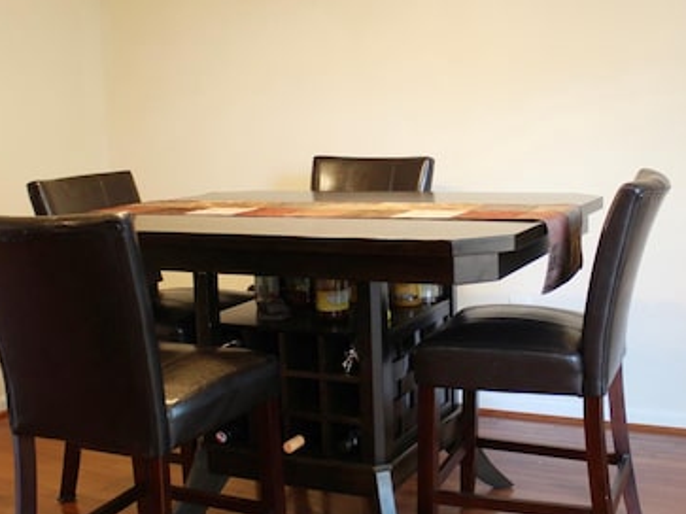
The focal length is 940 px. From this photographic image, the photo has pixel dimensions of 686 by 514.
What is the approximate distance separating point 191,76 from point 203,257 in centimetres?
206

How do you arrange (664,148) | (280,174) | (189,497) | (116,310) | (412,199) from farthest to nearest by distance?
(280,174), (664,148), (412,199), (189,497), (116,310)

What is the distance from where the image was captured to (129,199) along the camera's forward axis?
3124mm

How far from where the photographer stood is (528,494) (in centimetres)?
275

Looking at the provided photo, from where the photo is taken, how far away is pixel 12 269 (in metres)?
1.79

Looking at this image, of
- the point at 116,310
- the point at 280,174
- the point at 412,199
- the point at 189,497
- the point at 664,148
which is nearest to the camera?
the point at 116,310

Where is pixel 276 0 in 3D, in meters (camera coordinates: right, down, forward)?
(-0.26, -1.01, 3.71)

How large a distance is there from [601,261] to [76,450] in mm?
1671

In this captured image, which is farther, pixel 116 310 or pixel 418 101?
pixel 418 101

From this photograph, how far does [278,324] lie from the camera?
2345 mm

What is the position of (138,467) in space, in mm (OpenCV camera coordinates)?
(-509, 526, 2356)

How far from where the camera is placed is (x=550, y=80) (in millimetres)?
3247

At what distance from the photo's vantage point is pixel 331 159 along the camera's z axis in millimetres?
3208

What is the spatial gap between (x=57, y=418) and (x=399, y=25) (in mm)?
2129

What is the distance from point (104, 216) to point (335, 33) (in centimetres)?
213

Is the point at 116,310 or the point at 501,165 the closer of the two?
the point at 116,310

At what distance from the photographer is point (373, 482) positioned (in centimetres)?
223

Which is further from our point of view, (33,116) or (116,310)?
(33,116)

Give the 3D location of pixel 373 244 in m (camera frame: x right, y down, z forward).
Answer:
(0.06, -0.02, 1.83)

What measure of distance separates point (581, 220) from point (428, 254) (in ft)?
2.23

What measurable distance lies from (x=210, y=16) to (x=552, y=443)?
85.5 inches

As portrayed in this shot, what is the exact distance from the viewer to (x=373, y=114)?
359 cm

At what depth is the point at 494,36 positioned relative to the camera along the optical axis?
3.32m
